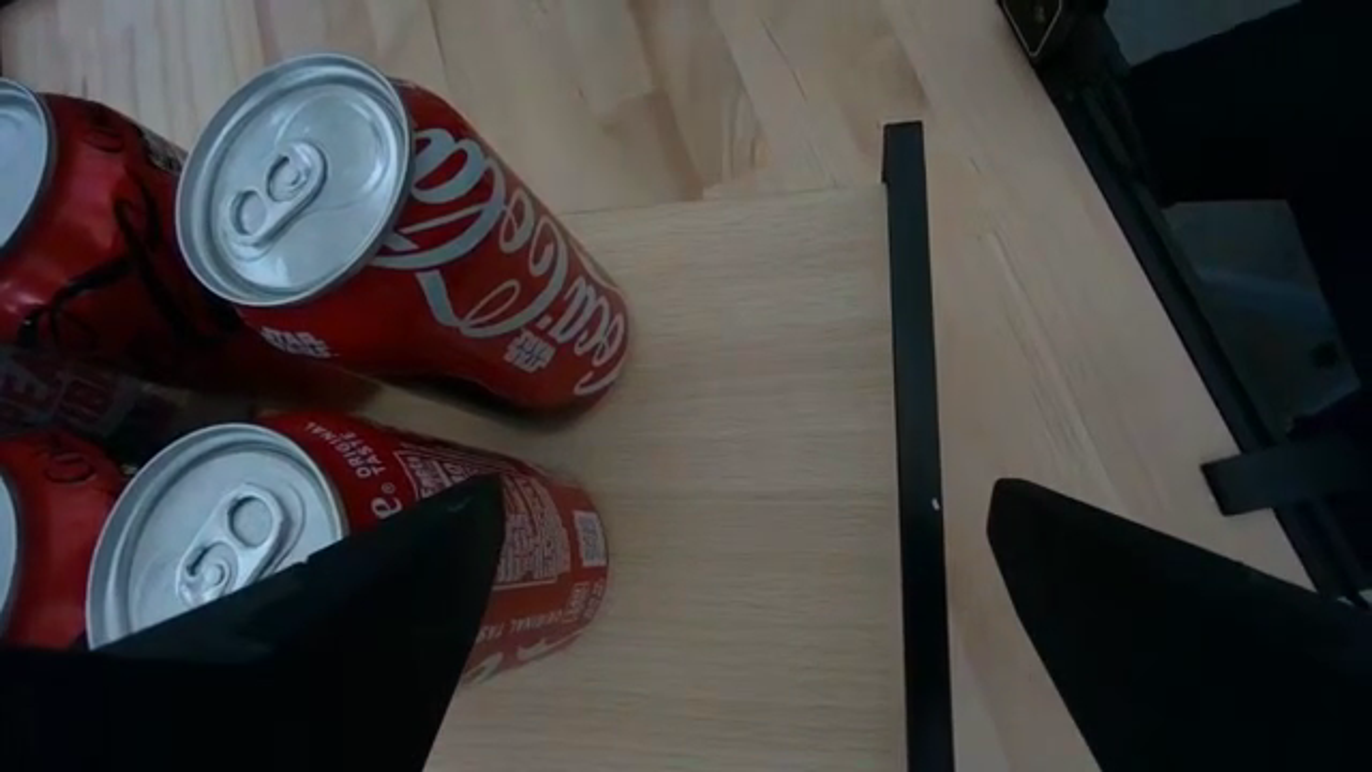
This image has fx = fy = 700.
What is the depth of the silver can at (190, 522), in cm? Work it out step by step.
Real size ≈ 4.4 cm
Edge pixels: (93, 566), (316, 466)
Size in pixels = √((316 − 93)² + (566 − 466)²) = 244 px
Distance = focal length × real size / size in pixels = 700 × 4.4 / 244 = 12.6 cm
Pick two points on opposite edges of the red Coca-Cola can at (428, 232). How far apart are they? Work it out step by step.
Real size ≈ 5.4 cm
Edge pixels: (318, 357), (496, 157)
Size in pixels = √((496 − 318)² + (357 − 157)²) = 268 px
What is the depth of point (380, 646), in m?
0.072
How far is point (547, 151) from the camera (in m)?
0.444
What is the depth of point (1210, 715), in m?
0.068
